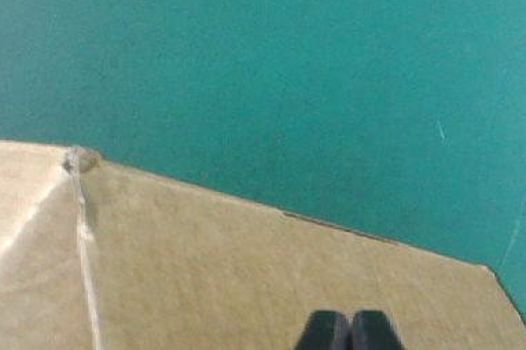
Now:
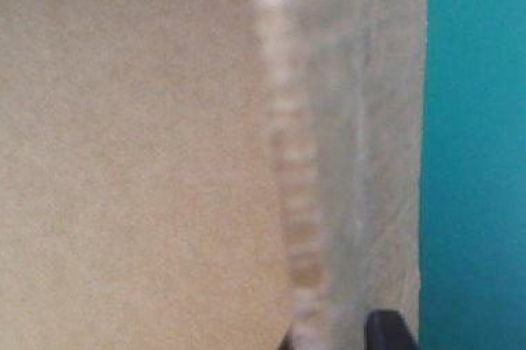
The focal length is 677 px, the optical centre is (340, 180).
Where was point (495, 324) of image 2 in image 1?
[304, 157]
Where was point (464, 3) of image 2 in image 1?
out of view
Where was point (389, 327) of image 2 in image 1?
on the gripper
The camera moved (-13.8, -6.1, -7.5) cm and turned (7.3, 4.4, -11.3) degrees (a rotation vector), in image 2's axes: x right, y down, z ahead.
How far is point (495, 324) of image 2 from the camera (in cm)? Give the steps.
Match in image 1: (304, 157)
Lens distortion: small
Corrected for the turn = (304, 157) rotated by (-7.3, -4.4, 11.3) degrees = (248, 231)
Shift in x = 248 − 495 = -247 px
Pixels from centre = 248 − 340 = -92 px
Depth = (focal length × move right − pixels from centre × move ahead) ÷ shift = (677 × (-13.8) − (-92) × (-7.5)) ÷ (-247) = (-9342.6 − 690) ÷ (-247) = -10032.6 ÷ (-247) = 40.6 cm
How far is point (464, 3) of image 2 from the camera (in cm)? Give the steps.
Match in image 1: out of view, so can't triangulate
Depth by eye ≈ 49.0 cm
